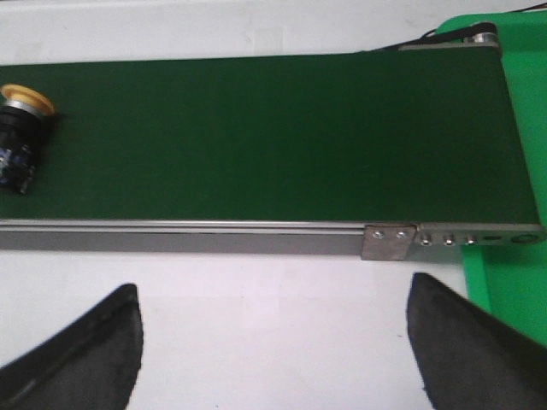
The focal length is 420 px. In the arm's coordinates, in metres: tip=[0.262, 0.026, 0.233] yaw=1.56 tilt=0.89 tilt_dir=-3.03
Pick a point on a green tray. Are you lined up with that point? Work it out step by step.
Green tray: at (506, 277)
Going straight down, the gripper lands at: (325, 388)
Gap right in the image ≈ 0.141 m
Gap up in the image ≈ 0.070 m
Image right, in the arm's axes = (cos(yaw), sin(yaw)) = (cos(1.56), sin(1.56)) = (0.011, 1.000)
Image up, in the arm's axes = (-sin(yaw), cos(yaw)) = (-1.000, 0.011)
Move = gap right × image right + gap up × image up = 0.141 × (0.011, 1.000) + 0.070 × (-1.000, 0.011) = (-0.068, 0.142) m
New position = tip + move = (0.262, 0.026) + (-0.068, 0.142) = (0.194, 0.168) m
Distance to move = √((-0.068)² + 0.142²) = 0.157 m
Lined up (within 0.02 m)? 0.157 ≥ 0.02, so no
